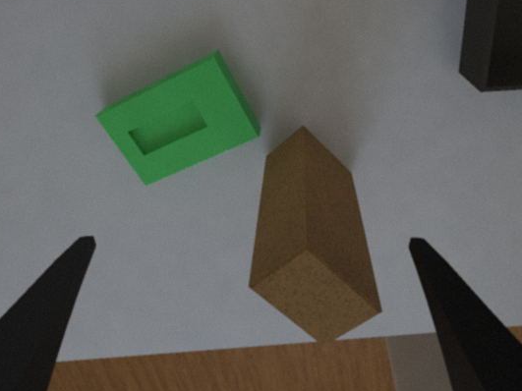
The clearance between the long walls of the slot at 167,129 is 14 millimeters.
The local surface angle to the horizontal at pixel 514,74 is 90°.
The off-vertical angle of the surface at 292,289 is 90°.
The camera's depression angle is 57°.
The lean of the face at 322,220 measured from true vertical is 0°.
